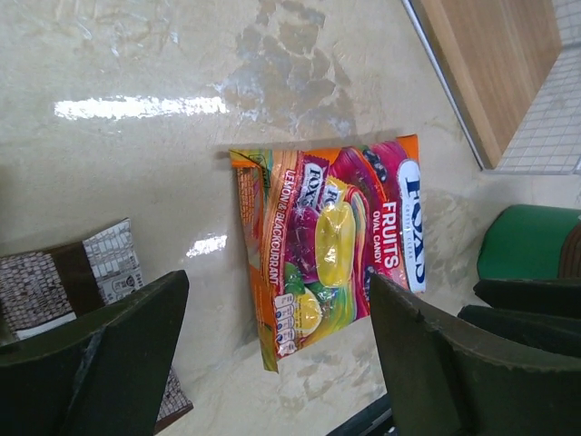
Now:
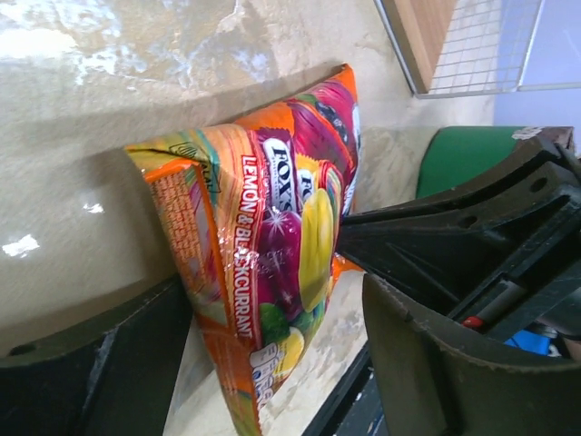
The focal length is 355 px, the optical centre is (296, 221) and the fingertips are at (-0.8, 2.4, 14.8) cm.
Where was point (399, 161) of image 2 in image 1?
[461, 222]
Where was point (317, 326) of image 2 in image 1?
[343, 317]
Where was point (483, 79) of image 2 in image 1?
[561, 161]
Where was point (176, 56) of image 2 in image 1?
[291, 116]
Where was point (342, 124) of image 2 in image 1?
[383, 168]
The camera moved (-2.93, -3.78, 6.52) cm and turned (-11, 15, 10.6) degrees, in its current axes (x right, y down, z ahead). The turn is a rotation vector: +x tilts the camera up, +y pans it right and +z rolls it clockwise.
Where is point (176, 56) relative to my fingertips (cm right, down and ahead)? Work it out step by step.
In image 1: (291, 116)
Lens distortion: small, but the shift is too small to rely on once the turn is undone
Depth by eye ≈ 13.3 cm
Right of the camera = (x − centre x) × depth ÷ focal length = (176 − 296) × 13.3 ÷ 355 = -4.5 cm
Down from the camera = (y − centre y) × depth ÷ focal length = (56 − 221) × 13.3 ÷ 355 = -6.2 cm
From the fingertips = (right, down, depth) − fingertips = (-4.5, -6.2, 13.3) − (-0.8, 2.4, 14.8) = (-3.7, -8.6, -1.5) cm
Between the fingers? no
